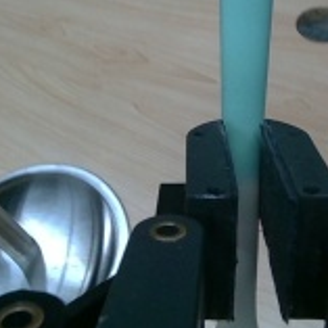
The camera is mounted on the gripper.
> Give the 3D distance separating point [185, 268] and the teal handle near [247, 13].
around 50 mm
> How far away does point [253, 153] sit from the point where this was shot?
around 101 mm
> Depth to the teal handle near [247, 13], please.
around 84 mm
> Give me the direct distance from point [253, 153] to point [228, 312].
around 35 mm
